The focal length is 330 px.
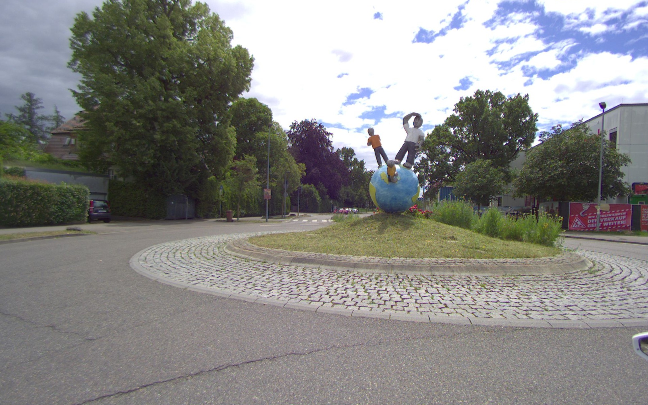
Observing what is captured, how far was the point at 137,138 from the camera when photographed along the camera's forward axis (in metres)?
24.4

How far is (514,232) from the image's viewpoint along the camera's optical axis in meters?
12.8

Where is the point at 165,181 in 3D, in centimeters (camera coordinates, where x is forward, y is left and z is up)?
(2485, 1200, 170)

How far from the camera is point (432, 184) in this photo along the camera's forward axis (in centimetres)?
4688

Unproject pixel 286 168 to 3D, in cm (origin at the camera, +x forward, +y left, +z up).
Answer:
(3903, 468, 411)

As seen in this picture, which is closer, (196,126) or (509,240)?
(509,240)

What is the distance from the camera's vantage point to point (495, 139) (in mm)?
40293

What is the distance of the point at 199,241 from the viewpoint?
1250 cm

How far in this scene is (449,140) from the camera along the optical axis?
44.7m

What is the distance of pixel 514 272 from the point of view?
6793 mm

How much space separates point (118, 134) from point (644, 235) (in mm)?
33269

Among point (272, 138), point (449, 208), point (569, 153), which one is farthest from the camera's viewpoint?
point (272, 138)

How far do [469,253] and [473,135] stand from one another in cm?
3932

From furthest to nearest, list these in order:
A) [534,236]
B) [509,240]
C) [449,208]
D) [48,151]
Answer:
[48,151] > [449,208] > [534,236] > [509,240]

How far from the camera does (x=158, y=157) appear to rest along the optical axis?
82.3 ft

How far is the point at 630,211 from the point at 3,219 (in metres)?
36.6

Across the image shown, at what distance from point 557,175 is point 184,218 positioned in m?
28.5

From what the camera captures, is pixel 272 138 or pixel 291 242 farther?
pixel 272 138

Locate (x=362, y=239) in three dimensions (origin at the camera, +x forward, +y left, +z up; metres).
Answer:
(9.32, -1.02, -0.93)

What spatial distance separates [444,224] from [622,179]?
90.0 ft

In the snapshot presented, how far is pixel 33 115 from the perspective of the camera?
77.3m

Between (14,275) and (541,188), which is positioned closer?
(14,275)

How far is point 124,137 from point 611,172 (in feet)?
122
